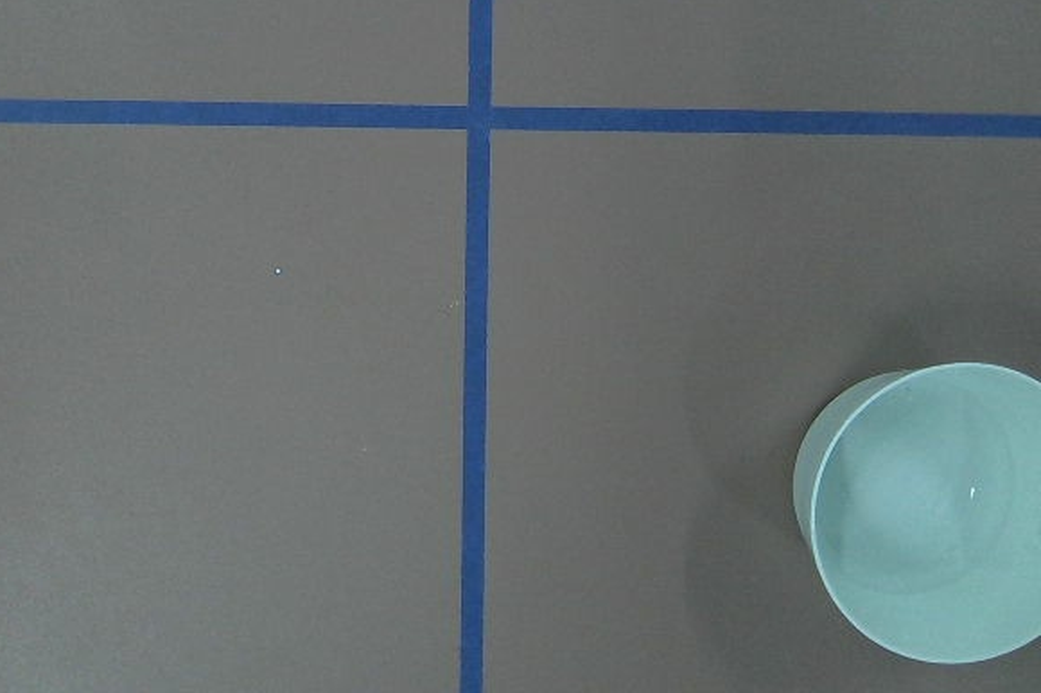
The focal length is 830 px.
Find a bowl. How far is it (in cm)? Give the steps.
Pixel: (919, 464)
Edges: (917, 370), (917, 657)
Apparent size = 657 - 370 = 287 px
Real size ≈ 11.9 cm
Depth = focal length × real size / apparent size = 830 × 11.9 / 287 = 34.4 cm
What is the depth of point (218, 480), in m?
0.372
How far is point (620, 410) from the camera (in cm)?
37.5
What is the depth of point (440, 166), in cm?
36.8
